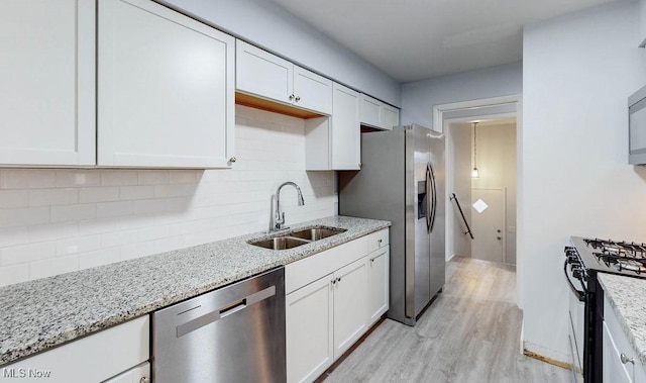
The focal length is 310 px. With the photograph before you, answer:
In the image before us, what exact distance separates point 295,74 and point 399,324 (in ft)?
7.48

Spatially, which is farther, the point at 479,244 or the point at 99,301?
the point at 479,244

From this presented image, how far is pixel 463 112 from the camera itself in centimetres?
388

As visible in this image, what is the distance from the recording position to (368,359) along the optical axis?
2.27 metres

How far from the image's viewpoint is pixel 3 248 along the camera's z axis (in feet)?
4.12

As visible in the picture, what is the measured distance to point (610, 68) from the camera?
203cm

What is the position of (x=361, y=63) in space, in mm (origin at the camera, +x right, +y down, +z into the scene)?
(378, -1247, 3023)

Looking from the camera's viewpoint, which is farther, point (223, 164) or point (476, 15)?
point (476, 15)

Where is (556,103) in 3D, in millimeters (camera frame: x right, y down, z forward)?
(1649, -620, 2193)

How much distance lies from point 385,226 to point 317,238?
2.01 feet

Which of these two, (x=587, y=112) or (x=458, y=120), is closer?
(x=587, y=112)

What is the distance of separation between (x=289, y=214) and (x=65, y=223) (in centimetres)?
150

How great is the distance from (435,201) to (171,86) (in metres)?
2.49

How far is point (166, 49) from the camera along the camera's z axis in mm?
1468

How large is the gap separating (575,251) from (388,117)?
7.33 feet

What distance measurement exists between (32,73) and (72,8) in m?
0.30

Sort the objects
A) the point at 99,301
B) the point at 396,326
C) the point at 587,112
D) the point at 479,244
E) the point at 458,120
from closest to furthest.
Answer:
the point at 99,301
the point at 587,112
the point at 396,326
the point at 458,120
the point at 479,244

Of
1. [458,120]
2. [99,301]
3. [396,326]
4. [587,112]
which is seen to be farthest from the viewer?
[458,120]

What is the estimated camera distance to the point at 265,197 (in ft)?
7.94

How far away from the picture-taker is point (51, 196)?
1.38m

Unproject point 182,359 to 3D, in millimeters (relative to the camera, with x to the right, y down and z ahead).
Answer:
(-544, 648, 1201)

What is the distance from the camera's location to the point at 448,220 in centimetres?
473

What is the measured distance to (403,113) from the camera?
3.87m
